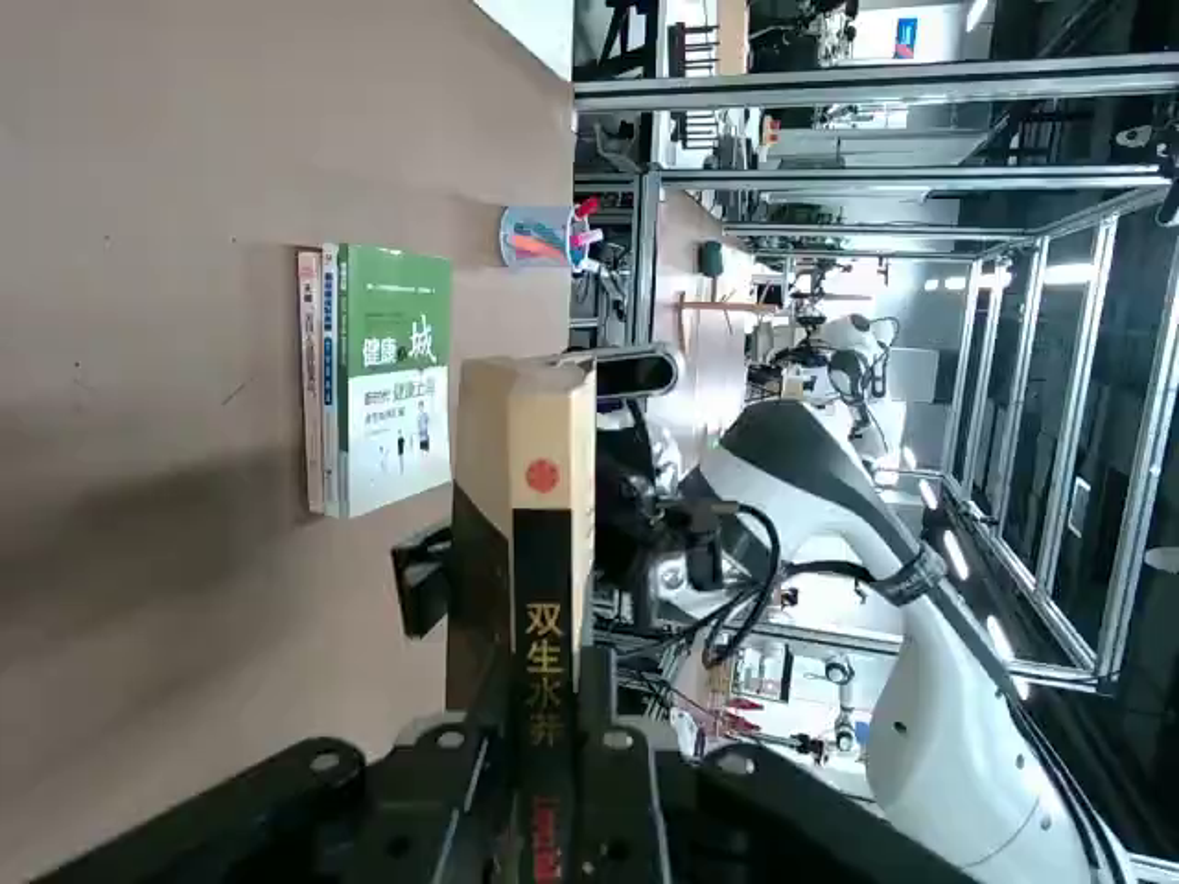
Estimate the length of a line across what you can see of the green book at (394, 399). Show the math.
Actual size ≈ 23.7 cm
Edges: (394, 249), (394, 501)
Size in pixels = 501 − 249 = 252 px
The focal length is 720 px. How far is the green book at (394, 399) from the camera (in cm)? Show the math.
Distance from the camera = focal length × actual size ÷ size in pixels = 720 × 23.7 ÷ 252 = 67.7 cm
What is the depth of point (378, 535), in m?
0.753
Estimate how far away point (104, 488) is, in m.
0.452
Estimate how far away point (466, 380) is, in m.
0.159
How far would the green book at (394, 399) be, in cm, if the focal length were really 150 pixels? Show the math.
Distance from the camera = focal length × actual size ÷ size in pixels = 150 × 23.7 ÷ 252 = 14.1 cm
